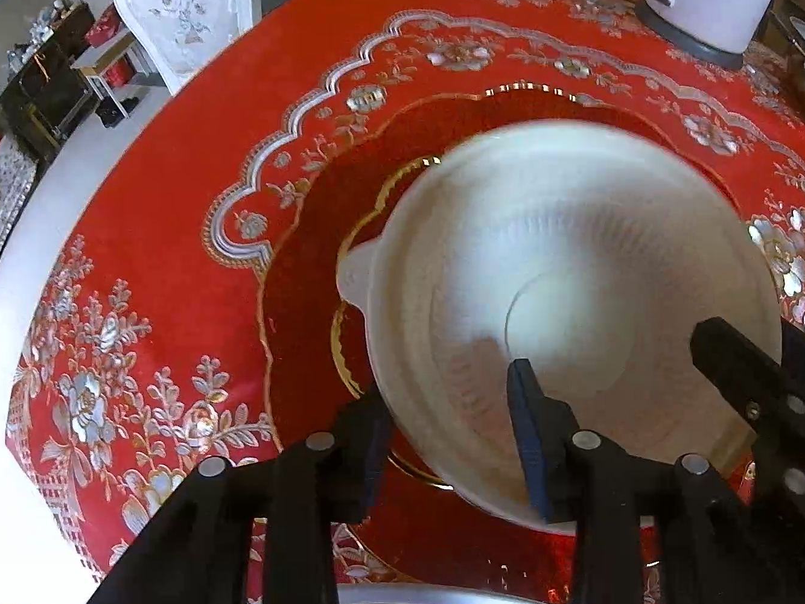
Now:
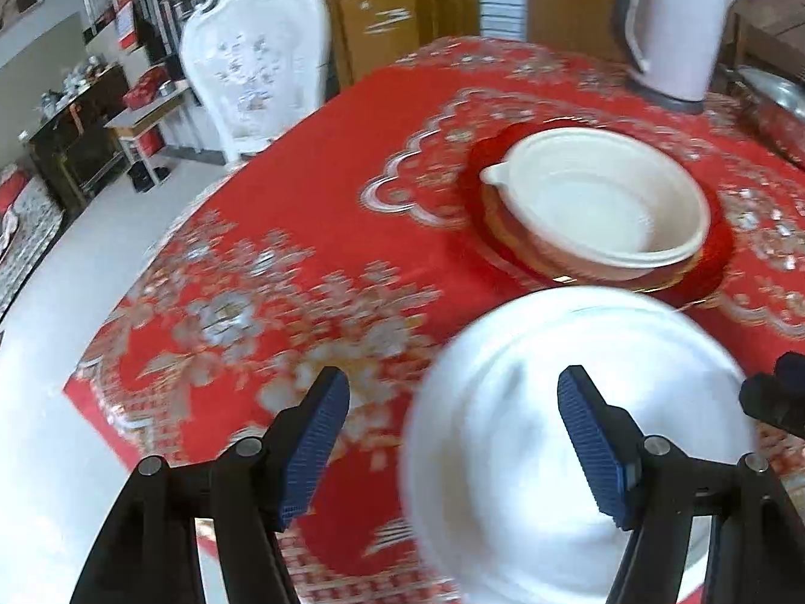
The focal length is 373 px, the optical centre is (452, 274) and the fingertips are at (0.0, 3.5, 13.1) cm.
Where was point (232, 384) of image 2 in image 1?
[102, 493]
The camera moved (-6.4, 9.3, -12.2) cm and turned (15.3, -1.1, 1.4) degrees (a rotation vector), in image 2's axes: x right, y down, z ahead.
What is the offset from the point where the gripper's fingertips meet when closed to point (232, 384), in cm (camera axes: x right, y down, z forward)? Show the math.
Match in image 1: (102, 493)
Lens distortion: too large to triangulate
Depth by eye ≈ 20.0 cm
Right of the camera ≈ -14.0 cm
Down from the camera ≈ 7.0 cm
Offset = (right, down, depth) - fingertips = (-14.0, 7.0, 20.0) - (0.0, 3.5, 13.1) = (-14.0, 3.5, 6.9) cm
If I closed now, would that point be between the fingertips? no
